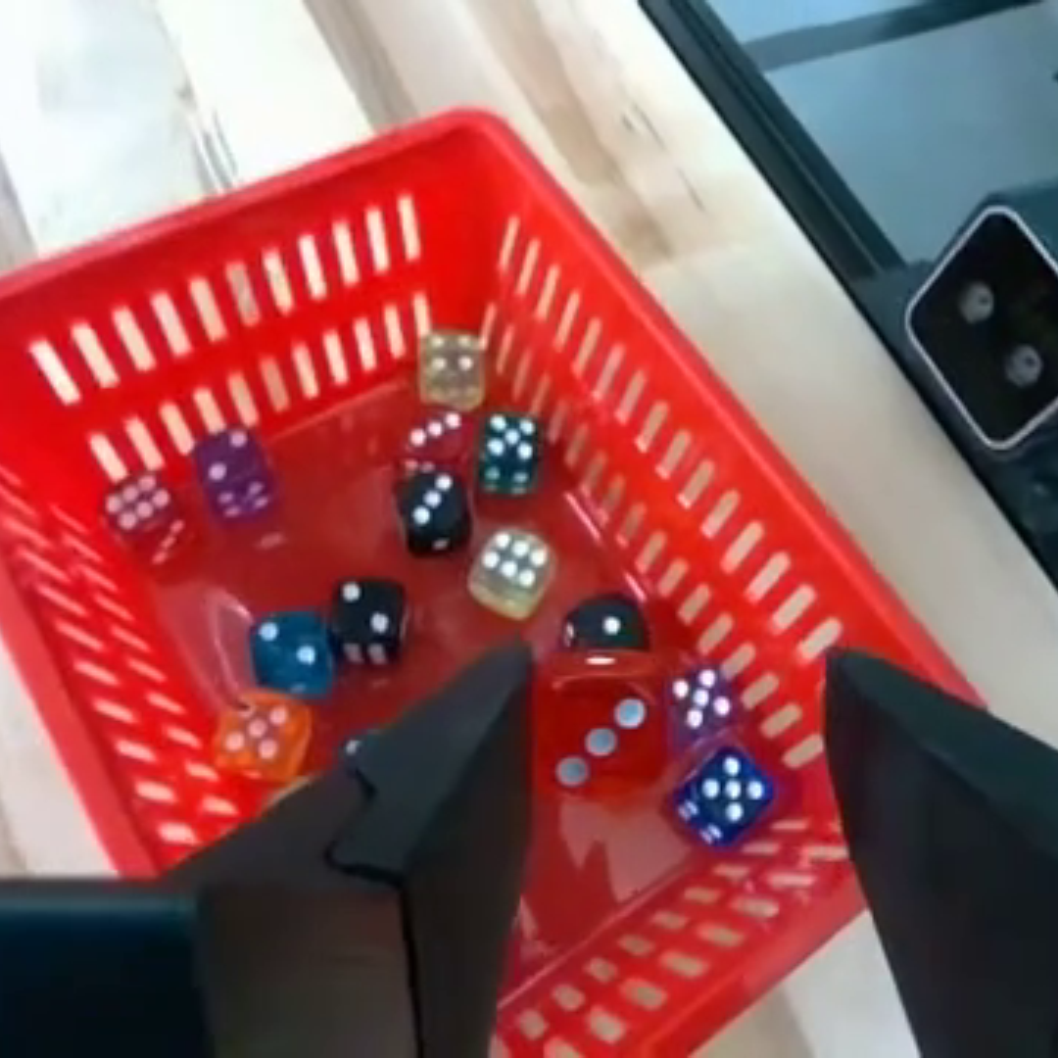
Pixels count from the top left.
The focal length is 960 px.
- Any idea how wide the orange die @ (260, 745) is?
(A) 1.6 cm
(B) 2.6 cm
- A
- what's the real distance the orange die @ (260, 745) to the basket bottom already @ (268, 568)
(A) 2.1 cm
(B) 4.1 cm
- B
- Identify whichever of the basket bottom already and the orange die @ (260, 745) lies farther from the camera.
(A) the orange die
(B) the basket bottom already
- B
